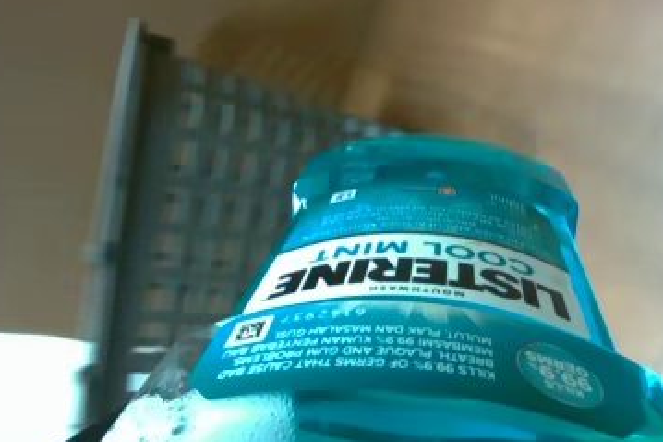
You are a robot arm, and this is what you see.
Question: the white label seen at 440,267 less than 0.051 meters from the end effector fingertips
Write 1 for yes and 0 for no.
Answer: 1

